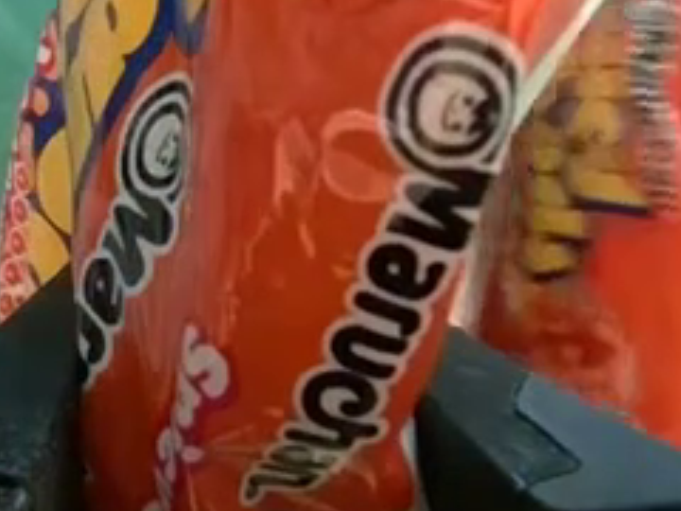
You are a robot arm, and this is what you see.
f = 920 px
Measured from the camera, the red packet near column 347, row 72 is 6.2 cm away.
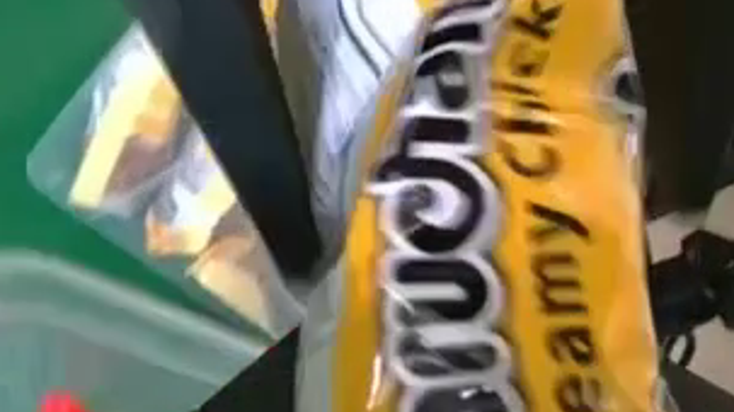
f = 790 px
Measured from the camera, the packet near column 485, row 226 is 7.1 cm away.
